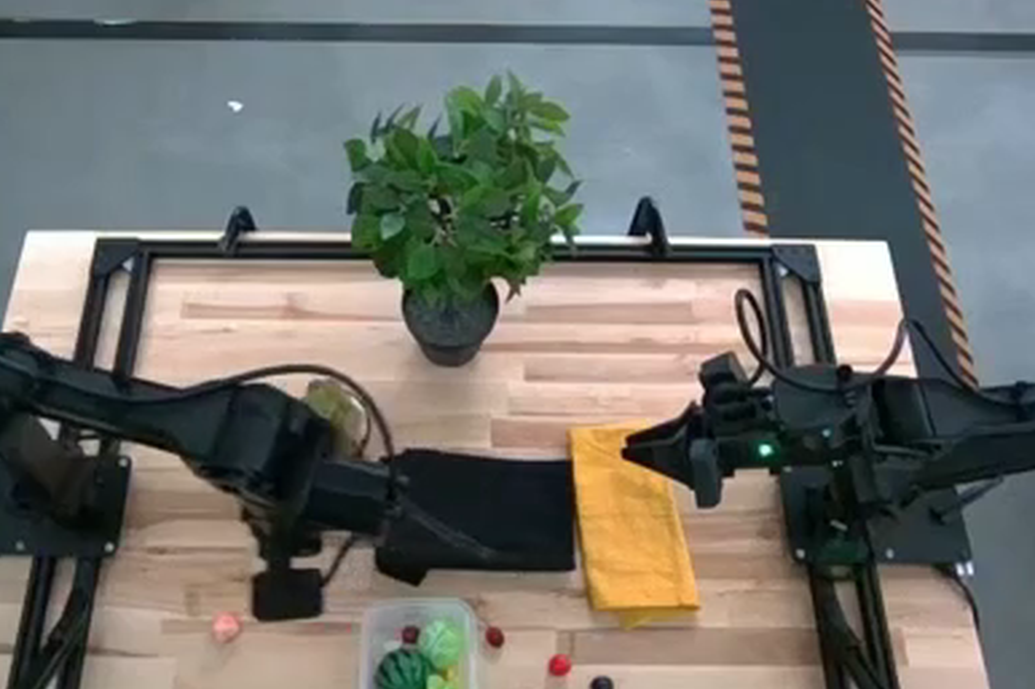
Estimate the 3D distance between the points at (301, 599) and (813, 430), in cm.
44.7
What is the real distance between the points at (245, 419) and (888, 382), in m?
0.559
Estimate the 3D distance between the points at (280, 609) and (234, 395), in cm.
21.2
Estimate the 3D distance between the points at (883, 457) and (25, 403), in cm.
69.1
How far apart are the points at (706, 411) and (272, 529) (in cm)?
43.5
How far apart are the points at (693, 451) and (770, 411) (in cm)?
10.4
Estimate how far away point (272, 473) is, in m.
0.596
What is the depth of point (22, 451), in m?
0.773
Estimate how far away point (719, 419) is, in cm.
79.1
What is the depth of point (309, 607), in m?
0.710
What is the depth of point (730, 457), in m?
0.798
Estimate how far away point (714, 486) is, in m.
0.744
